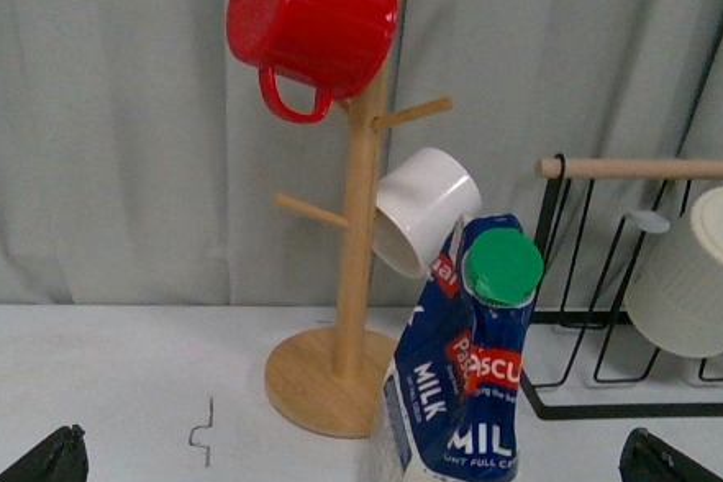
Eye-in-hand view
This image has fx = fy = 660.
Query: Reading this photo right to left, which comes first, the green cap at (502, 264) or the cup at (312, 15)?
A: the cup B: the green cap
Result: B
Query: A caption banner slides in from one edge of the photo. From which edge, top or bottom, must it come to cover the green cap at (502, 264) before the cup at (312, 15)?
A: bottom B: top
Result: A
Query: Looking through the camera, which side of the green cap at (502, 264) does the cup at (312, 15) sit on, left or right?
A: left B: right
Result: A
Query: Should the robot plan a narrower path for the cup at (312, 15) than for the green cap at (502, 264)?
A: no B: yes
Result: A
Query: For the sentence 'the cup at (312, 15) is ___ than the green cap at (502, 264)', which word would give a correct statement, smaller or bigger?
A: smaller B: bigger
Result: B
